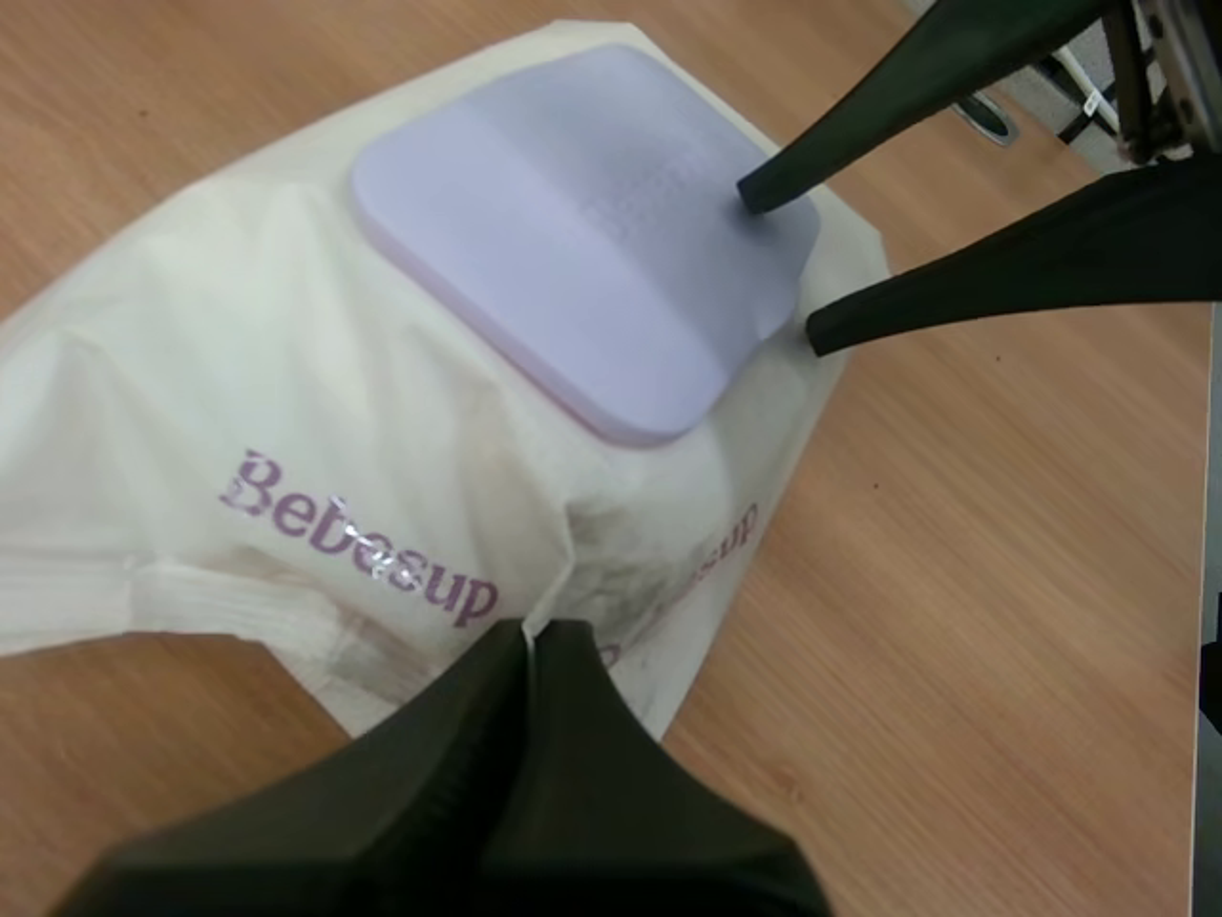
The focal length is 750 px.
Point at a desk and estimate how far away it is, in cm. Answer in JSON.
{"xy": [995, 631], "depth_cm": 24.4}
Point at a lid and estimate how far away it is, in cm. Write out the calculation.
Location: (571, 251)
Opposite edges: (454, 99), (751, 354)
Span in the image = √((751 - 454)² + (354 - 99)²) = 391 px
True span ≈ 7.7 cm
Depth = focal length × true span / span in the image = 750 × 7.7 / 391 = 14.8 cm
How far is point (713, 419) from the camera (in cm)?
14.0
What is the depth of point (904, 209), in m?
0.392
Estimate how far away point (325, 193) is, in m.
0.124
